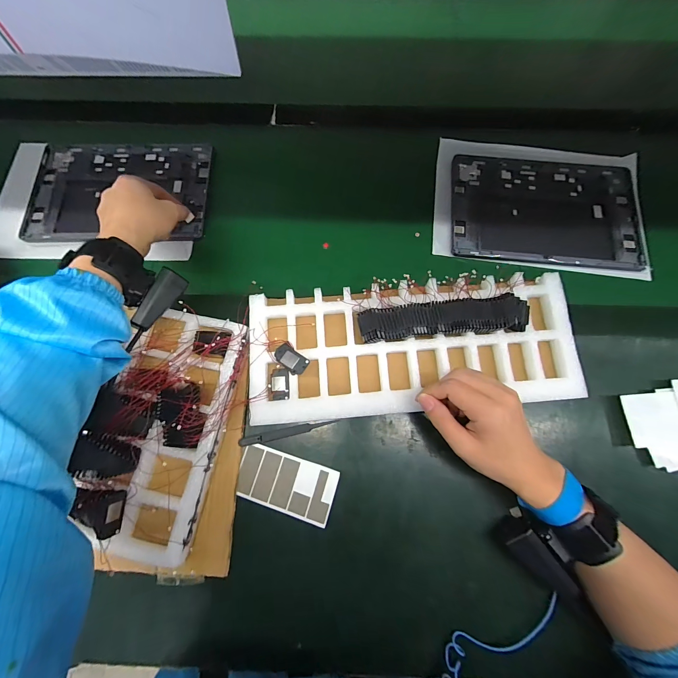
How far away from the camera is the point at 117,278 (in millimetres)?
285

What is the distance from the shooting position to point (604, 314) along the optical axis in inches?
16.72

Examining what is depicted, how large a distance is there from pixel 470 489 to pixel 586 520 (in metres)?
0.100

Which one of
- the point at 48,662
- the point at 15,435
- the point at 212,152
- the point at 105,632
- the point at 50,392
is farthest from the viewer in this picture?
the point at 212,152

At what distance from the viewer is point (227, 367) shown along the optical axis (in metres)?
0.342

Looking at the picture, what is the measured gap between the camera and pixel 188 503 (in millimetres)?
310

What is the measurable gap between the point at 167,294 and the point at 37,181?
337mm

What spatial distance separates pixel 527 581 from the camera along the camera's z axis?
1.009ft

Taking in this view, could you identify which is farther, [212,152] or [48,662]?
[212,152]

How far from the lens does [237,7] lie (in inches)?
22.80

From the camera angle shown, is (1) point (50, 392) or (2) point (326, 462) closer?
(1) point (50, 392)

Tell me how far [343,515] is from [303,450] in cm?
8.3

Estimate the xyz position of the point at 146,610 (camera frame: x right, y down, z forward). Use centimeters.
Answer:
(-19.1, 26.9, 30.3)

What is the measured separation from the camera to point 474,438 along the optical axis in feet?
0.953

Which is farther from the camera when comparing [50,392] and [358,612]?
[358,612]

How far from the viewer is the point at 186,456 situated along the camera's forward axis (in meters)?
0.317

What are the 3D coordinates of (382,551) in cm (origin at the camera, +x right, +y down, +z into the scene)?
(4.7, 22.8, 32.8)

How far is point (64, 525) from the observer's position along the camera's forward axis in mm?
200

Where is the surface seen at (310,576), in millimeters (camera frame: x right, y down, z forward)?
(-30, 251, 323)

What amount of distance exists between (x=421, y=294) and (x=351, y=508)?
0.253 meters

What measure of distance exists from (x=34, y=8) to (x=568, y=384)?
0.710 m

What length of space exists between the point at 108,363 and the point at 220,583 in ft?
0.818

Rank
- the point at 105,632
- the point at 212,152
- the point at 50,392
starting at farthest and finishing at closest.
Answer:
the point at 212,152 > the point at 105,632 > the point at 50,392
